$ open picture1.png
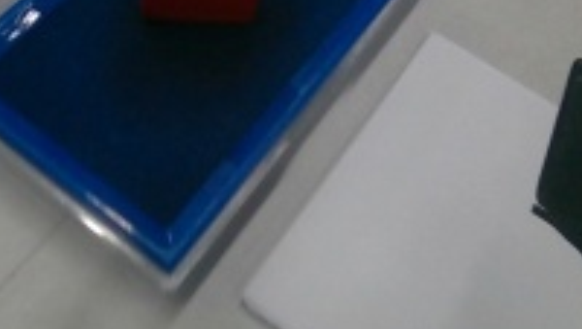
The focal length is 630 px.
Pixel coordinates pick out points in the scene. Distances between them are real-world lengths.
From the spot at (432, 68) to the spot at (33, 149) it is 12cm.
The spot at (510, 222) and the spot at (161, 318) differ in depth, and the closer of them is the spot at (161, 318).
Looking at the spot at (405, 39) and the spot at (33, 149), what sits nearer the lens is the spot at (33, 149).
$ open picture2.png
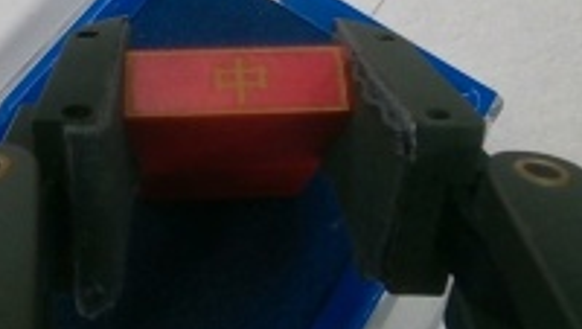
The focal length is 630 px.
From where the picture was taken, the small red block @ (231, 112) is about 8cm away.
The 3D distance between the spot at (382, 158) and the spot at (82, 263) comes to 4cm.
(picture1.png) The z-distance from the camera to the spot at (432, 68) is 20cm.
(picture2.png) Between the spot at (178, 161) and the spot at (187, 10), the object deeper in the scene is the spot at (187, 10).
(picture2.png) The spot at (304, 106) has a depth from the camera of 8cm.
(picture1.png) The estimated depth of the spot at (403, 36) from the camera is 21cm.
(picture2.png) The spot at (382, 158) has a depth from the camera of 8cm.
